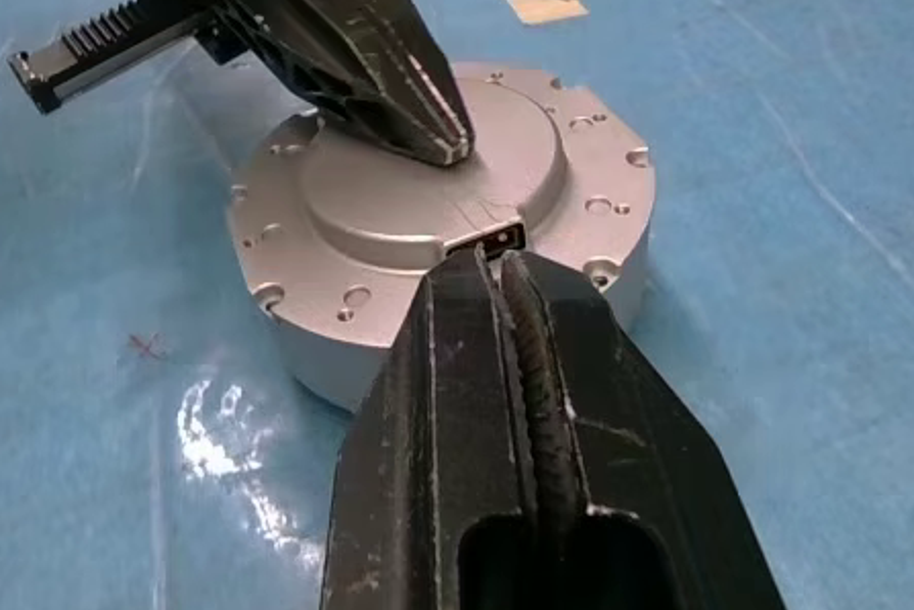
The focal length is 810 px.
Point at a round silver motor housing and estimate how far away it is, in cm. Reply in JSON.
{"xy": [340, 222], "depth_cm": 16.3}
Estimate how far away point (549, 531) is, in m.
0.06
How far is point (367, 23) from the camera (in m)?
0.17
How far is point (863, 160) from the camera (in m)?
0.23
